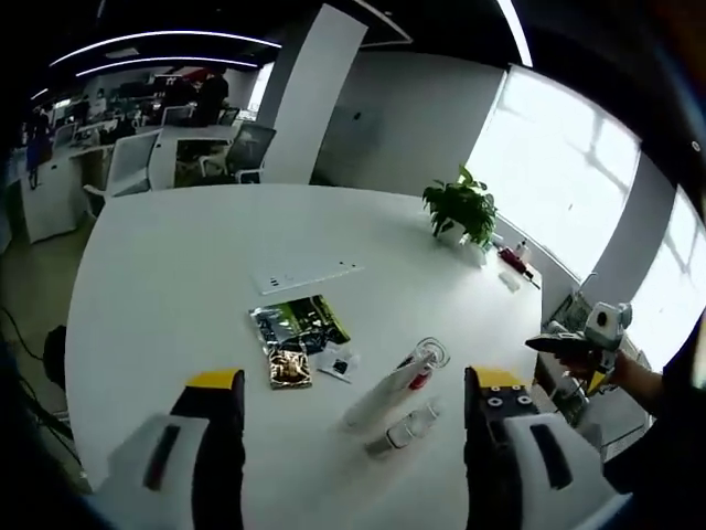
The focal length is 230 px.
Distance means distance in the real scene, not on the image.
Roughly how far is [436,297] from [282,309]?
0.425 meters

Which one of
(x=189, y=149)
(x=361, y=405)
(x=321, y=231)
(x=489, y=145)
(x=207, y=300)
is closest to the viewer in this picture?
(x=361, y=405)

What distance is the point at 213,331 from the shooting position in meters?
0.316

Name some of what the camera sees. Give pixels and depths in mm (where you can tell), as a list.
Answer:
- large round white table (177, 287): 347 mm
- red collar (419, 381)
- potted plant (463, 205): 904 mm
- small clear bottle (405, 428)

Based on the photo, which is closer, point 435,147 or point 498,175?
point 498,175

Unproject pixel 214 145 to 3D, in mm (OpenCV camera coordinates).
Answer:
(-1355, -1133, 1687)

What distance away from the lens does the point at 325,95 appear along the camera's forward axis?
2.231 metres

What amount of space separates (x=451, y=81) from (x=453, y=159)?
41.65 inches

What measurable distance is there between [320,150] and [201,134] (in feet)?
7.323

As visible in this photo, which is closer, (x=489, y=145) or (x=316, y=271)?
(x=316, y=271)

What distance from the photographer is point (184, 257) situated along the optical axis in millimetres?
411

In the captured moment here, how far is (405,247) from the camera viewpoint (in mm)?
833

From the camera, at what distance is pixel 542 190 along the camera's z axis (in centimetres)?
170.4

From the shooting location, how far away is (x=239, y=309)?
375 millimetres

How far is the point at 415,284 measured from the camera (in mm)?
649

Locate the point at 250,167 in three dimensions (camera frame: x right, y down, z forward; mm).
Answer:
(-868, -794, 1638)

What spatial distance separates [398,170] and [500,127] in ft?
4.552

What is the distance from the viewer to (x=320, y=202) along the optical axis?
915 mm
